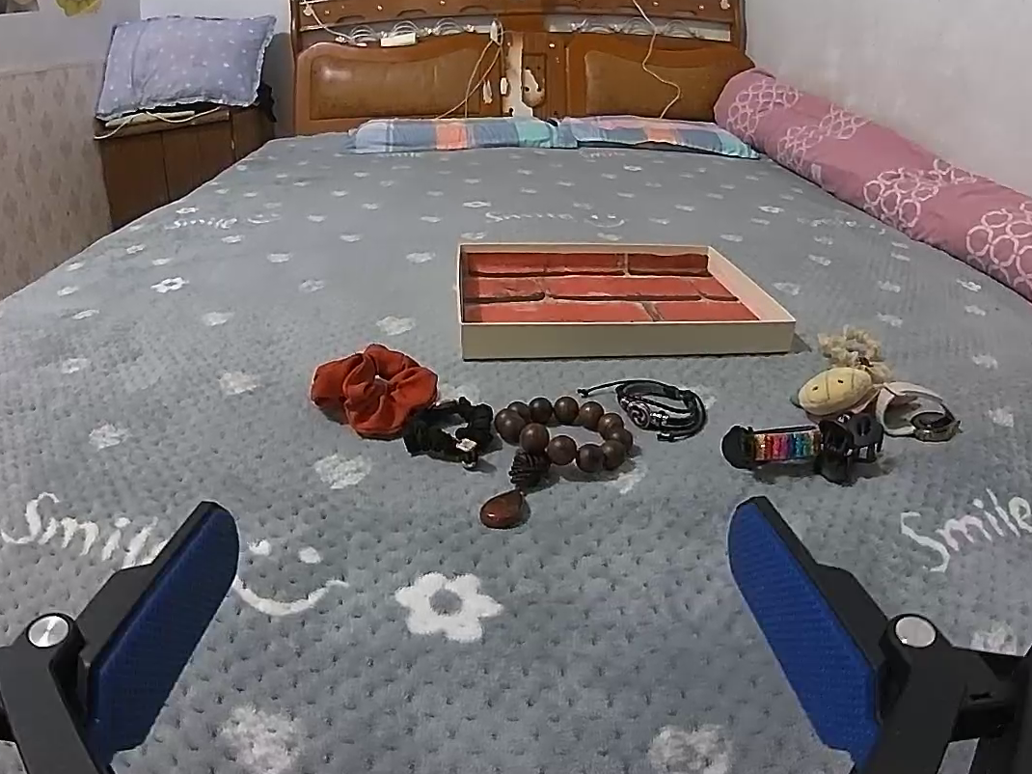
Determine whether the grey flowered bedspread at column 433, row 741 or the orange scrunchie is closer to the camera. the grey flowered bedspread
